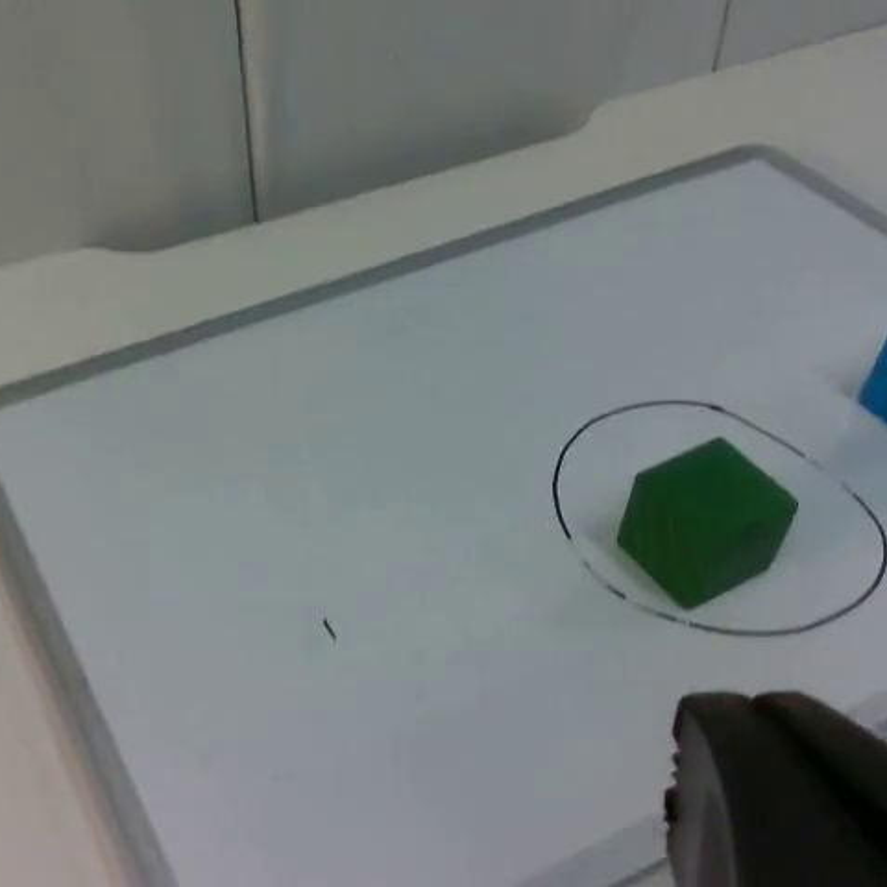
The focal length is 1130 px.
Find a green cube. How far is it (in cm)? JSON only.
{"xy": [704, 520], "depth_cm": 48.5}
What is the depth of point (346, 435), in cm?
59.8
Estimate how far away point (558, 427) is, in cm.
59.8
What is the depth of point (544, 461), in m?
0.580
